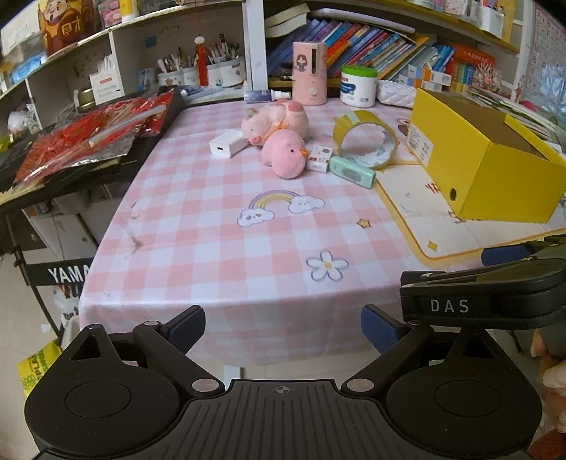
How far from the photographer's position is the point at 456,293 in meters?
0.098

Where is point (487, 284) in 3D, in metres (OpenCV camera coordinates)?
(0.080, 0.016, 0.081)

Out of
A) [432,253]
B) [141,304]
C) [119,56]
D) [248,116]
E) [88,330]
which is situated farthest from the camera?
[119,56]

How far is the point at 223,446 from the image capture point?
40mm

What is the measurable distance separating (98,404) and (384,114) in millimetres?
702

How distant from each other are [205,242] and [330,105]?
0.502 meters

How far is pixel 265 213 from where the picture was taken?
0.309 metres

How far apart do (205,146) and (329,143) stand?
222 mm

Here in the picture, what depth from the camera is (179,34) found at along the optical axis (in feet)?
2.172

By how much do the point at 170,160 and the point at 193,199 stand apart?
14.2 cm

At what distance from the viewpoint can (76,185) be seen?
417mm

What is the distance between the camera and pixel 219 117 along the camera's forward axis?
0.547 meters

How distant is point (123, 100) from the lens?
540 mm

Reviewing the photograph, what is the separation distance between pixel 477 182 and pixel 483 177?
0.012 m

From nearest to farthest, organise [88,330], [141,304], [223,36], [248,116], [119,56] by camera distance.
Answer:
[88,330] < [141,304] < [248,116] < [119,56] < [223,36]

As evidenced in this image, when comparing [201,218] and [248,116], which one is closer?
[201,218]

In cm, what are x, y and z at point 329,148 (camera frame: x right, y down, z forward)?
(7.0, -14.8, 38.8)

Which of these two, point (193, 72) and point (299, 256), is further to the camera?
point (193, 72)

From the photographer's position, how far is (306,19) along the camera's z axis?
512 millimetres

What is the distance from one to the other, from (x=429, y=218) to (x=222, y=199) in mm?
267

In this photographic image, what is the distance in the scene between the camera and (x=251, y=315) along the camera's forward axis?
9.43 inches

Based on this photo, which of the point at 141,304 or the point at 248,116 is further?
the point at 248,116

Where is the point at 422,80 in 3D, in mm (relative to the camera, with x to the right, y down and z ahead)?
(435, -514, 630)
